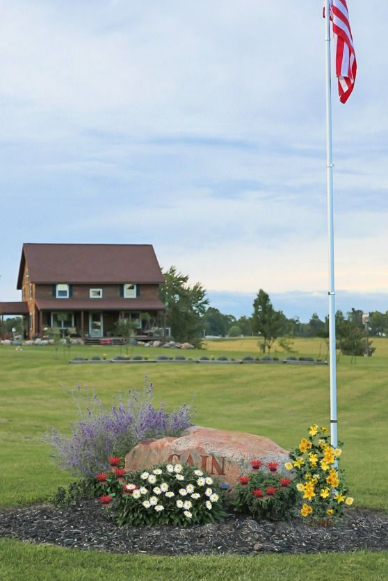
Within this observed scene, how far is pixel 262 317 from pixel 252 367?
10507mm

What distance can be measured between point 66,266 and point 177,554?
4448cm

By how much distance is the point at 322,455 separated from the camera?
720 cm

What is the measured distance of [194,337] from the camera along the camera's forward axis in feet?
180

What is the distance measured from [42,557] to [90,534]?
2.28ft

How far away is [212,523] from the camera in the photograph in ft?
22.5

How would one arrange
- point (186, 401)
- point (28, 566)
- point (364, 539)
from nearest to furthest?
point (28, 566) < point (364, 539) < point (186, 401)

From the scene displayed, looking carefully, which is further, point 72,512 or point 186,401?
point 186,401

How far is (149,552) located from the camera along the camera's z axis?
247 inches

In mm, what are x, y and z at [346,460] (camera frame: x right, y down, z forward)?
(2600, 2903, 13022)

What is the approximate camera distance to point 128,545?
252 inches

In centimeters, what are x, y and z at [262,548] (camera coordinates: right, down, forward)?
(57, 216, 641)

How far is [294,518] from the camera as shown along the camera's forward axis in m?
7.28

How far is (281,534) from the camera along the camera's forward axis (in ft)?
22.2

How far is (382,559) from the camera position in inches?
247

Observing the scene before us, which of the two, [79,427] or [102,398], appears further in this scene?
[102,398]

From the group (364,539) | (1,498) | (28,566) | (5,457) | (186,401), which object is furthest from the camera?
(186,401)

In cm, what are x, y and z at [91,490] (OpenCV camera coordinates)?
(-104, 203, 771)

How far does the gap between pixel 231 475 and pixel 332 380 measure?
60.1 inches

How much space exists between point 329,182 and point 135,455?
3.65 metres

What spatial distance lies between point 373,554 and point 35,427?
36.5 ft

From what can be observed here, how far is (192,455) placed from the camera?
24.7ft

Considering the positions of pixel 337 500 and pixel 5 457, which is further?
pixel 5 457
